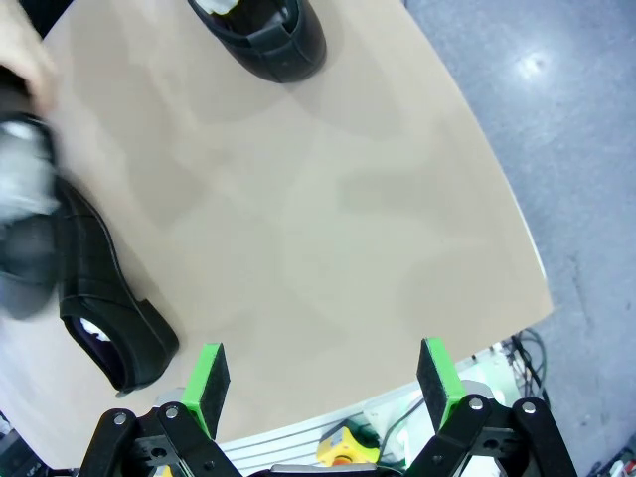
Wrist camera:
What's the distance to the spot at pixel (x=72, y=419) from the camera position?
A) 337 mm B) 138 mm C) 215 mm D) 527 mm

D)

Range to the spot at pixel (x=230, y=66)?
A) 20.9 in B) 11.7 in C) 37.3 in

B)

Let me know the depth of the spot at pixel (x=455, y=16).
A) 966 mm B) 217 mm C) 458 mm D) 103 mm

A)

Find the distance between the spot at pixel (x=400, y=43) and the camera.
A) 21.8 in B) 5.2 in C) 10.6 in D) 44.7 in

C)

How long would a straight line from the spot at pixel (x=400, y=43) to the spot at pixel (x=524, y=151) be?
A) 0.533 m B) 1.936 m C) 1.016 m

C)

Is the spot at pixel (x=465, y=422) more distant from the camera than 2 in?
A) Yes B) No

A)

